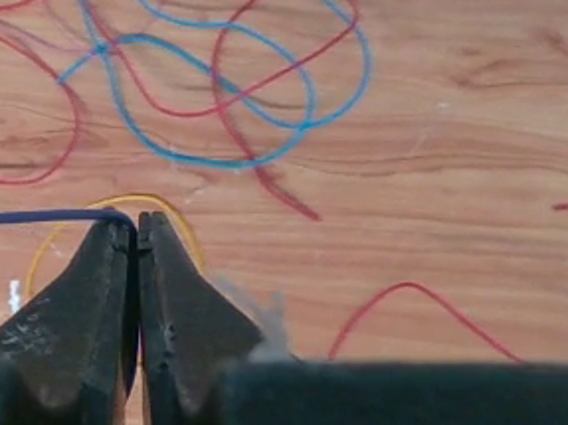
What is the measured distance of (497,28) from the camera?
371 mm

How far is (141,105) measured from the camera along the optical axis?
1.205 ft

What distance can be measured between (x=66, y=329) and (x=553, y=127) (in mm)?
315

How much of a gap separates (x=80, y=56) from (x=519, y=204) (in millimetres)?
215

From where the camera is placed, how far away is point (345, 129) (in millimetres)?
365

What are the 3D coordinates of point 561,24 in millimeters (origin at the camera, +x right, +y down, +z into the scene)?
(125, -87, 371)

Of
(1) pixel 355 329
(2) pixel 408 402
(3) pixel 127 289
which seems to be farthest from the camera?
(1) pixel 355 329

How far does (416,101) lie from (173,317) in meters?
0.289

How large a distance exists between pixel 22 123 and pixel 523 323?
0.802 feet

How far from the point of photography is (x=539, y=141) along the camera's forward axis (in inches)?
14.30

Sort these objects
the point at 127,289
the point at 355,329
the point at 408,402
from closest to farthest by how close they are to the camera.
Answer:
the point at 408,402, the point at 127,289, the point at 355,329

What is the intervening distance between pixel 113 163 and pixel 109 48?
59 millimetres

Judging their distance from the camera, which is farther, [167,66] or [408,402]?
[167,66]

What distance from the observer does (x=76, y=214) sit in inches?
14.19

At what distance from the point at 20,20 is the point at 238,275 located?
17.1 cm

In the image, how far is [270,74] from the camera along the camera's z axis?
369 mm

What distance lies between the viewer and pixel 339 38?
14.60 inches

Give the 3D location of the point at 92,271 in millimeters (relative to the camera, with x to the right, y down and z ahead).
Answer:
(-27, 9, 109)

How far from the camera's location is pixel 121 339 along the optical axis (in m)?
0.090

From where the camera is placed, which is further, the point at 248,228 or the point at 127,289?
the point at 248,228

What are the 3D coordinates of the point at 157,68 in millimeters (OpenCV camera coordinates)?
(-62, -71, 370)

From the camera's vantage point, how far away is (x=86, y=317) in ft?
0.301
